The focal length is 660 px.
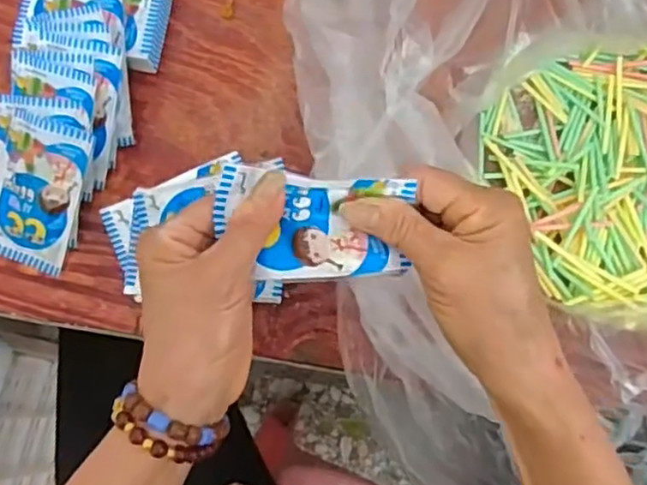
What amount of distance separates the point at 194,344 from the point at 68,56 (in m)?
0.256

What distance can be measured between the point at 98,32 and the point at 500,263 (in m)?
0.333

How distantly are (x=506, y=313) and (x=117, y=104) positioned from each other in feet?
1.036

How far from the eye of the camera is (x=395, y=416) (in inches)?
16.41

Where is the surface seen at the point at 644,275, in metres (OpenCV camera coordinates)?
(0.215, 0.021, 0.439)

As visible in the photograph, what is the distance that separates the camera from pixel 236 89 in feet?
1.629

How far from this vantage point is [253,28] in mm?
506

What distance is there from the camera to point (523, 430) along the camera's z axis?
31.0 centimetres

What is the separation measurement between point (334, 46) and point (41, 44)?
0.216m

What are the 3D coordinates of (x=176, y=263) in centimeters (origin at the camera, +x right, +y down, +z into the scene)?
(-7.2, 0.9, 32.7)

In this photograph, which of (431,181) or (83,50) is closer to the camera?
(431,181)

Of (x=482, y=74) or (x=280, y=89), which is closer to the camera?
(x=482, y=74)

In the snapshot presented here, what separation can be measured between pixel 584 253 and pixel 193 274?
0.892 feet

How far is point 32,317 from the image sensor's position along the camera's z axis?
18.20 inches

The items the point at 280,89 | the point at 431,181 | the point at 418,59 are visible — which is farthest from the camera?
the point at 280,89

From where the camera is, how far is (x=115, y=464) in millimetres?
311

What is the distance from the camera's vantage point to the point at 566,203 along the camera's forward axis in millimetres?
454

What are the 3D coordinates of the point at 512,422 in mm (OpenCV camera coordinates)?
(88, 82, 312)

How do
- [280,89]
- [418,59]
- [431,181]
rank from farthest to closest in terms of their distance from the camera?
[280,89]
[418,59]
[431,181]

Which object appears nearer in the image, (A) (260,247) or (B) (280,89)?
(A) (260,247)

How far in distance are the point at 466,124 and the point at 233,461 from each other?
0.366 meters

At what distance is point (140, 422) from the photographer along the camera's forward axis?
314mm

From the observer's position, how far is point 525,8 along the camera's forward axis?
42.0 cm
